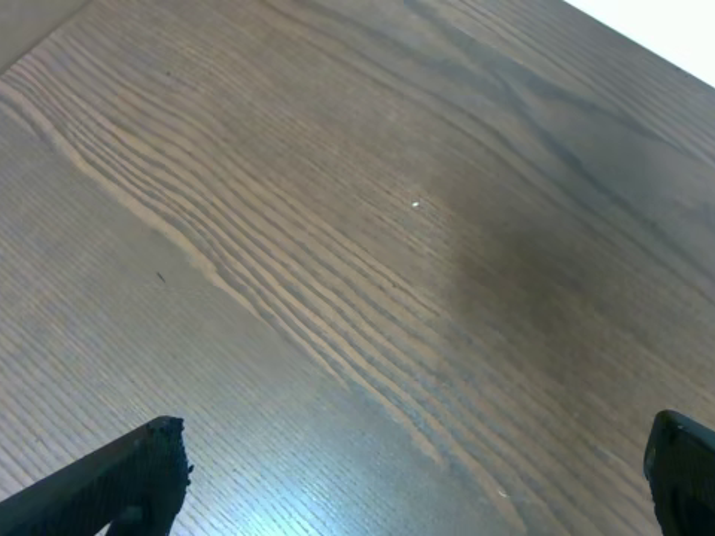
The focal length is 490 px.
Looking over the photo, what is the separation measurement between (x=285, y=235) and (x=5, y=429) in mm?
215

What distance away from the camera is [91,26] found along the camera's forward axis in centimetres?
41.8

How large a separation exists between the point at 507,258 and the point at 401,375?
0.11 m

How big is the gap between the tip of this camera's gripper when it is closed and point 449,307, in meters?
0.23

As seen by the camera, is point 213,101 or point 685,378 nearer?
point 685,378

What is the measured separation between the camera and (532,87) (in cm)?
36.4

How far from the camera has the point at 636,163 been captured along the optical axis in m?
0.34

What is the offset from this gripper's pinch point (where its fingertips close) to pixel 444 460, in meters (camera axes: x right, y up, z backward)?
(0.046, -0.086, -0.202)

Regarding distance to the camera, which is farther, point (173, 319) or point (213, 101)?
point (213, 101)

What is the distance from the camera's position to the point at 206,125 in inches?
14.98

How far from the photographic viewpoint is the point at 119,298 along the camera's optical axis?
0.35m

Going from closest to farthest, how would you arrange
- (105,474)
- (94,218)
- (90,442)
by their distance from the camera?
(105,474) → (90,442) → (94,218)

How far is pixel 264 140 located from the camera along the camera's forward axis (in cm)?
37.2

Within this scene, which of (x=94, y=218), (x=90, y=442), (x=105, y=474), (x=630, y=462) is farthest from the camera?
(x=94, y=218)

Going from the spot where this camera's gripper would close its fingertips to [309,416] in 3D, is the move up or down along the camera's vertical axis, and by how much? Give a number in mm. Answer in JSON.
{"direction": "down", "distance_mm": 61}

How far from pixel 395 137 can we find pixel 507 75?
104 mm

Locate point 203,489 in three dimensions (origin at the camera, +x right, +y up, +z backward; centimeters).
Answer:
(-9.4, -13.6, -30.7)

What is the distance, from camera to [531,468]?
0.29 metres

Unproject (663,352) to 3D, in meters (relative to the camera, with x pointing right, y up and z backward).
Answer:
(0.203, -0.056, -0.300)

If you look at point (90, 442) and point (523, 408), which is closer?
point (523, 408)

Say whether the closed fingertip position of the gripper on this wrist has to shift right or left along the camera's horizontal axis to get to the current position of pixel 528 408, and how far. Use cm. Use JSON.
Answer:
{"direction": "right", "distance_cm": 10.0}

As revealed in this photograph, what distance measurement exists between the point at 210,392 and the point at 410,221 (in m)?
0.18

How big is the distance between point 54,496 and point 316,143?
0.32m

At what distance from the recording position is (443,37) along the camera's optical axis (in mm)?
384

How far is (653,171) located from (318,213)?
24.8cm

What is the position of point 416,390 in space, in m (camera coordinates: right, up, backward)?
(0.039, -0.079, -0.310)

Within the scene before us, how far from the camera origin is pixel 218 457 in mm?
312
